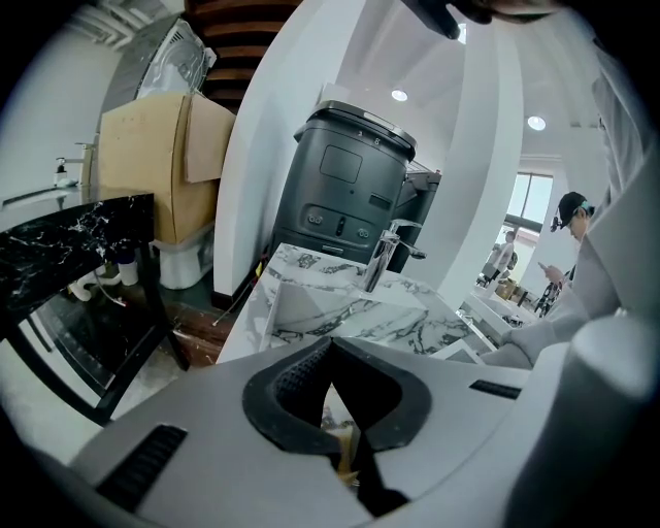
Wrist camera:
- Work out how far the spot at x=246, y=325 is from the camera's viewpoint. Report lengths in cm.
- About 13.3 cm.
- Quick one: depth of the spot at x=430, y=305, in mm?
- About 389 mm.
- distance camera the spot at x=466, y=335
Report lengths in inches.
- About 10.3 in.
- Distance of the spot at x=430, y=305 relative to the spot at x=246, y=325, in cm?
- About 45.2 cm.
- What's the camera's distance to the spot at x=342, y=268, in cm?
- About 39.0 cm.
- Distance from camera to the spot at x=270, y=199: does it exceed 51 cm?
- Yep.
